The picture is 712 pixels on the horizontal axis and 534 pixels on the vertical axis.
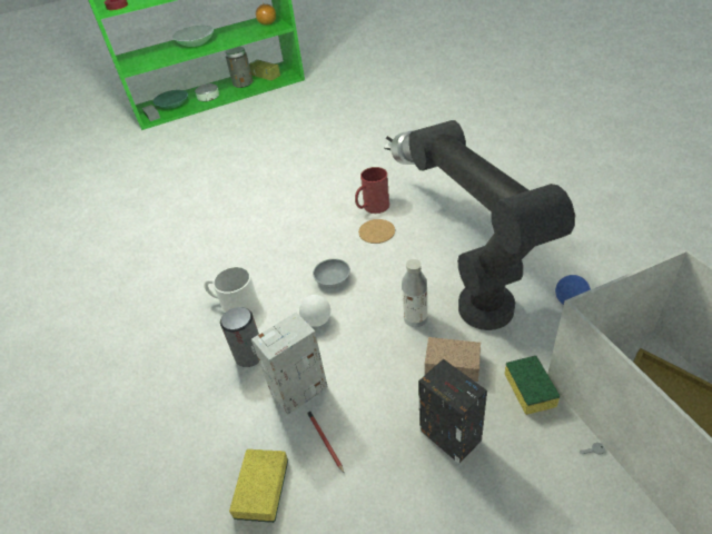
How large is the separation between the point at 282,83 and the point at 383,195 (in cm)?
91.3

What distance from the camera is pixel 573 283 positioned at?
3.736ft

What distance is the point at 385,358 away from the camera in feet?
3.71

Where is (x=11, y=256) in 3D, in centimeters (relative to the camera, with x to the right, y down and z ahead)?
(-94.6, -2.9, 150.8)

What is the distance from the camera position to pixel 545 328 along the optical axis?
3.760 ft

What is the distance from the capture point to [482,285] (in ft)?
3.50

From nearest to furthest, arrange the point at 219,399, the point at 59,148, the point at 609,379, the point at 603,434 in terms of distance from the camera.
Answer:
1. the point at 609,379
2. the point at 603,434
3. the point at 219,399
4. the point at 59,148

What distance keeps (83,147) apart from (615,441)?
185.7cm

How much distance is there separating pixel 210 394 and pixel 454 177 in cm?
65.4

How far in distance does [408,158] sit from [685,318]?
2.237 feet

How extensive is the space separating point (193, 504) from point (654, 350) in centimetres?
91.0

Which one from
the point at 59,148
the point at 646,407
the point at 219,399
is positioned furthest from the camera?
the point at 59,148

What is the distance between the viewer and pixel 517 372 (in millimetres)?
1032

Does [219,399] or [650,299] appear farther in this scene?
[219,399]

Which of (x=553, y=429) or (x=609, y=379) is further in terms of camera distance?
(x=553, y=429)

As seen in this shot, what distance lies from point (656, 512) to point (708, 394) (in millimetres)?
235

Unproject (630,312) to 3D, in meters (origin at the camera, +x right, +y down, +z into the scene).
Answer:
(0.508, 0.083, 1.016)

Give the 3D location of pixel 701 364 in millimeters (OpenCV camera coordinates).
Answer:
(642, 181, 1021)

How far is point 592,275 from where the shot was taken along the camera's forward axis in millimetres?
1243

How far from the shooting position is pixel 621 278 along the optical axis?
3.056 feet

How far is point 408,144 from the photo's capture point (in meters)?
1.30

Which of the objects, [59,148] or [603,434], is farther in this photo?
[59,148]

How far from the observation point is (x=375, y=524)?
2.923 ft
